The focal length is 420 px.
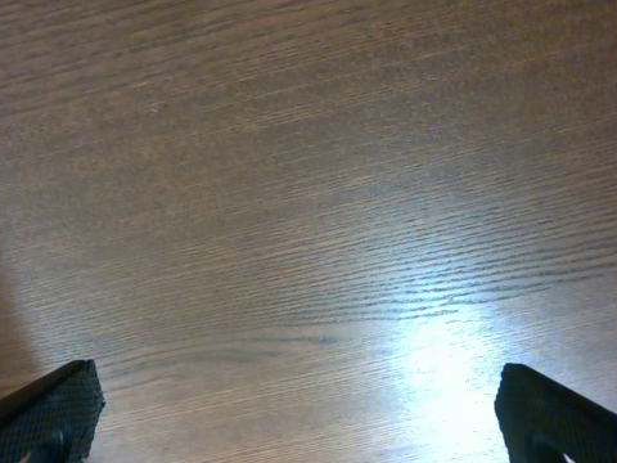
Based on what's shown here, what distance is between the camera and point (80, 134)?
0.206 meters

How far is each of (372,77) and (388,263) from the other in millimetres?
102

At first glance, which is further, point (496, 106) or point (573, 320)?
point (573, 320)

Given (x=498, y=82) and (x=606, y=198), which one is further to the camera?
(x=606, y=198)

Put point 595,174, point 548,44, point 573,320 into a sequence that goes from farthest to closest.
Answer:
point 573,320 > point 595,174 > point 548,44

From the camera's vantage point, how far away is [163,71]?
20.0 centimetres

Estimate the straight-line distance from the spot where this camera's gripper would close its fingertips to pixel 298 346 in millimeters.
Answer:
166

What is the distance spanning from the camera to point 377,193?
0.229 m

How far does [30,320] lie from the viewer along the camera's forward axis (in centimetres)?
23.8

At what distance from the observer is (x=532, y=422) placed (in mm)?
82

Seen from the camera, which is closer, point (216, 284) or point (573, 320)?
point (216, 284)

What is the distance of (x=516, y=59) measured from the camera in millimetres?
211

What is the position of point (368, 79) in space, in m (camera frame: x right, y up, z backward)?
(0.030, 0.076, -0.208)

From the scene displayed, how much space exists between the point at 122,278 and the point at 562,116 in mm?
255

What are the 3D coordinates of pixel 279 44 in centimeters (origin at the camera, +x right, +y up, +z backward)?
(-1.4, 9.0, -20.0)

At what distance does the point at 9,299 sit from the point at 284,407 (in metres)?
0.178

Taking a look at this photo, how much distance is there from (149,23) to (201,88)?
0.036 metres

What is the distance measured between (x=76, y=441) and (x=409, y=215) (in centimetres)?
19.0

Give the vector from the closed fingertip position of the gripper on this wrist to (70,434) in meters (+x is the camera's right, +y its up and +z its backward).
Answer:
(-0.045, -0.006, 0.013)

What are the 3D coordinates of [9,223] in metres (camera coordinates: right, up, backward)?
(-0.162, 0.005, -0.218)

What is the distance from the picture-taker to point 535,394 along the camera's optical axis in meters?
0.082

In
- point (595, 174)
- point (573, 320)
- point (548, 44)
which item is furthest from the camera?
point (573, 320)

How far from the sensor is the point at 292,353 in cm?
25.8

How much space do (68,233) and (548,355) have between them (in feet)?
0.986

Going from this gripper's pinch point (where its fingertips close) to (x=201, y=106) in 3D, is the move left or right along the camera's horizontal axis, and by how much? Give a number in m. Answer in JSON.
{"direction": "left", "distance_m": 0.050}

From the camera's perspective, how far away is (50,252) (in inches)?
8.88

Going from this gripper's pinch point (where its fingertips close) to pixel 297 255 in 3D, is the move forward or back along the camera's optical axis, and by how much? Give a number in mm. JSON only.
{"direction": "forward", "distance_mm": 142}
